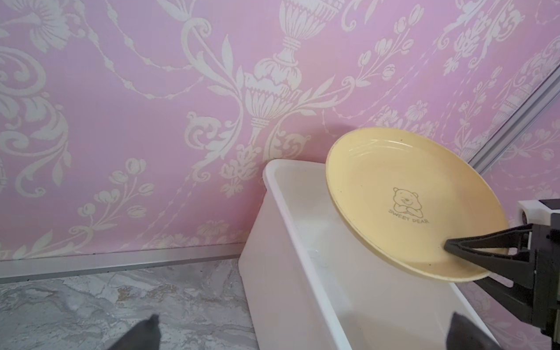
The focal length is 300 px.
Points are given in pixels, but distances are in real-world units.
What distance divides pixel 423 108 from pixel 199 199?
15.78 inches

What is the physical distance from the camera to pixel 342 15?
1.095 ft

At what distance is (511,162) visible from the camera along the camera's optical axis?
65.6 cm

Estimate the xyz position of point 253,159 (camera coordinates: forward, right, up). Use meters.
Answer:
(0.432, -0.036, 0.022)

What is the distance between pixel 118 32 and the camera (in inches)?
10.67

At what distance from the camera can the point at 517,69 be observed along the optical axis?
0.527m

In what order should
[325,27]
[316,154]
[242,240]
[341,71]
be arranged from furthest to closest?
[242,240] > [316,154] > [341,71] > [325,27]

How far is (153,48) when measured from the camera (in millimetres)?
289

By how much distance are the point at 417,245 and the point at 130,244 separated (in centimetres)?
38.8

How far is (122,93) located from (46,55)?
0.062 metres

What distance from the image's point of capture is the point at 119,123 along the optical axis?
32.6cm

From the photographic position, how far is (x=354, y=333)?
49.4cm

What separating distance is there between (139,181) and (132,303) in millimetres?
144

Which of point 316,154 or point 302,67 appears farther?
point 316,154

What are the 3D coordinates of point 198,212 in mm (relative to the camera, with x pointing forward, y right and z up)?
(461, -121, -52)

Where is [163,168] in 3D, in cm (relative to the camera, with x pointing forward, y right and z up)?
(38.5, -14.4, 0.8)

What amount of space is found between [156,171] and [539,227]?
0.406m

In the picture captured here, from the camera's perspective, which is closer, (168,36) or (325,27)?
(168,36)

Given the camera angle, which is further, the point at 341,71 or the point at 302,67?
the point at 341,71

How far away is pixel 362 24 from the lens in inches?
13.84

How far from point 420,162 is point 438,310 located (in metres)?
0.205

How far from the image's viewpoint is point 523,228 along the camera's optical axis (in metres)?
0.256

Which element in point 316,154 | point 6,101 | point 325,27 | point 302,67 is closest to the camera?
point 6,101
